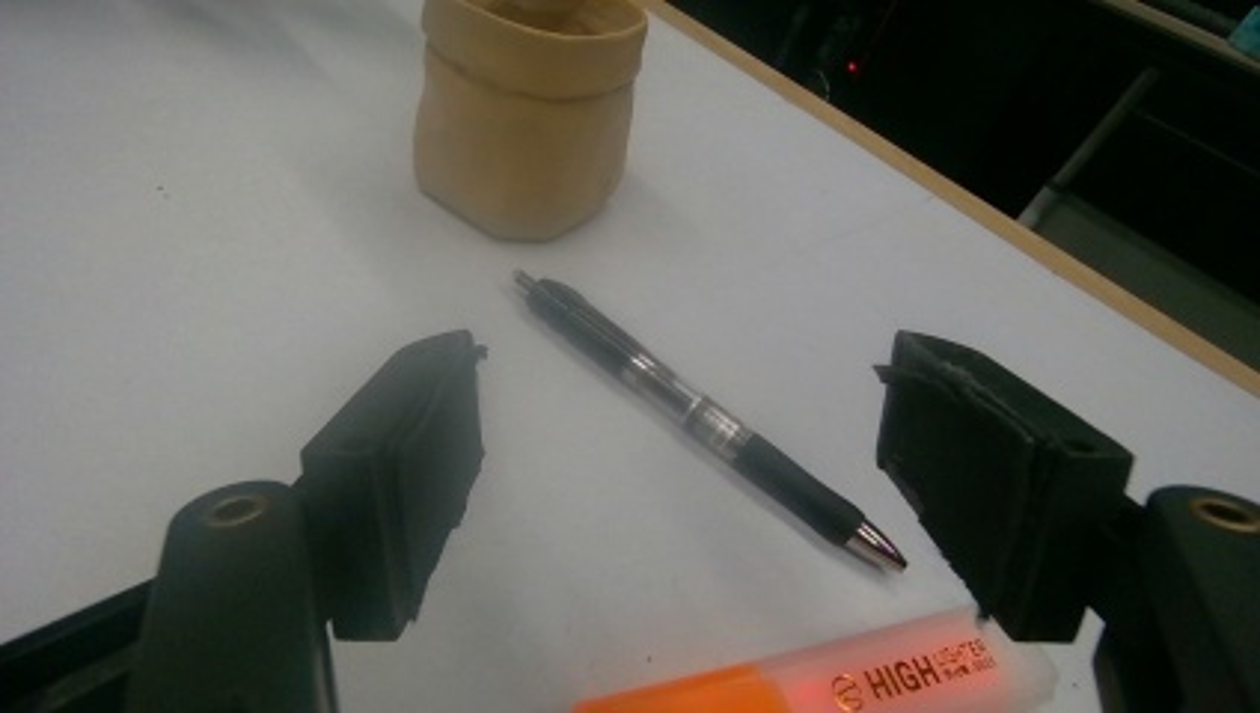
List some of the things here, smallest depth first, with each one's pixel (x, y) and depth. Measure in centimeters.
- orange highlighter: [955, 661], 14.9 cm
- beige cup: [524, 111], 20.5 cm
- black pen: [566, 310], 21.2 cm

